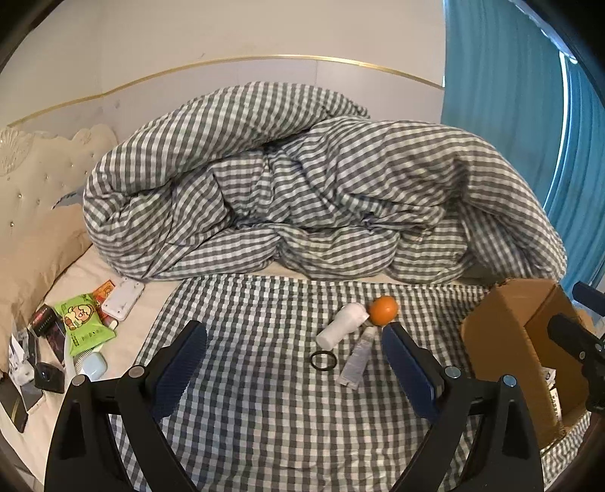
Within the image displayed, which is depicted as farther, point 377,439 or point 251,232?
point 251,232

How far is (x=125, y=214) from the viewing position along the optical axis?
1.024 feet

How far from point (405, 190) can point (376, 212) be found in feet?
0.234

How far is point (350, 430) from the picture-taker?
0.242 m

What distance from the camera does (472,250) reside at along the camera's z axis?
39.9 cm

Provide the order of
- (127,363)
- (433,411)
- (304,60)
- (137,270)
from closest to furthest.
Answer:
(433,411), (127,363), (137,270), (304,60)

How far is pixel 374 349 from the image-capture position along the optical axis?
1.166 ft

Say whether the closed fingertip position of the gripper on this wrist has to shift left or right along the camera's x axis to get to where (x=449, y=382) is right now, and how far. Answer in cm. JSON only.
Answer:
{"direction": "right", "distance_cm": 5.6}

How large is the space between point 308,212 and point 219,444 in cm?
41.9

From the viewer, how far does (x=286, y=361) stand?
1.100ft

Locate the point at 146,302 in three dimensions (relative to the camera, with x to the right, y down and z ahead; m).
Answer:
(-0.306, 0.091, 0.412)

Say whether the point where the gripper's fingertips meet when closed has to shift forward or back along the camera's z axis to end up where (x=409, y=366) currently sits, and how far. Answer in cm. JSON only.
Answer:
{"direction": "back", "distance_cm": 5.1}

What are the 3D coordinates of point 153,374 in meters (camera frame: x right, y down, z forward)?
(-0.051, 0.042, 0.066)

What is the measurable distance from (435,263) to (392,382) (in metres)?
0.278

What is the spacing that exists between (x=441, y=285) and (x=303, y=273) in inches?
12.49

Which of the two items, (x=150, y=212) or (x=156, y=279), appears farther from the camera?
(x=156, y=279)

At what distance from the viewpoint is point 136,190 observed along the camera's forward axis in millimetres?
320

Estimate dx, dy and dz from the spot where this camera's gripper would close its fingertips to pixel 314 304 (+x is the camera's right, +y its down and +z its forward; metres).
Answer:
(0.039, 0.048, 0.296)

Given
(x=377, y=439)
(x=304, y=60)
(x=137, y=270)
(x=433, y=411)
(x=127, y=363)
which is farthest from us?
(x=304, y=60)

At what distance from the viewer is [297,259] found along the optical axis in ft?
1.556

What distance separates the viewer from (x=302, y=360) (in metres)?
0.339

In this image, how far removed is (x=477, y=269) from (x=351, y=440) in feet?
1.569

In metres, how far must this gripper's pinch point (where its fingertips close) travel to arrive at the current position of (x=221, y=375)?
0.248

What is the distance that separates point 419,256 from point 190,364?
1.594 feet

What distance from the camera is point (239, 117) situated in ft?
1.062

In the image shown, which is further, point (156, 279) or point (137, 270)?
point (156, 279)

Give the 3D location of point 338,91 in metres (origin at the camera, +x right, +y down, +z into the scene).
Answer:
(0.224, -0.845, 0.940)
